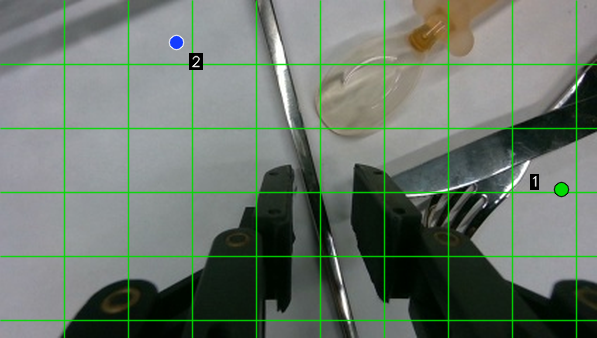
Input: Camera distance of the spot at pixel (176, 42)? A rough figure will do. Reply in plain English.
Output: 11 centimetres from the camera.
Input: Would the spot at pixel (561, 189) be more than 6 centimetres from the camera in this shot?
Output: yes
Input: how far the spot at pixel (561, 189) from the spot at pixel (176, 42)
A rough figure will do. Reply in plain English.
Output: approx 16 centimetres
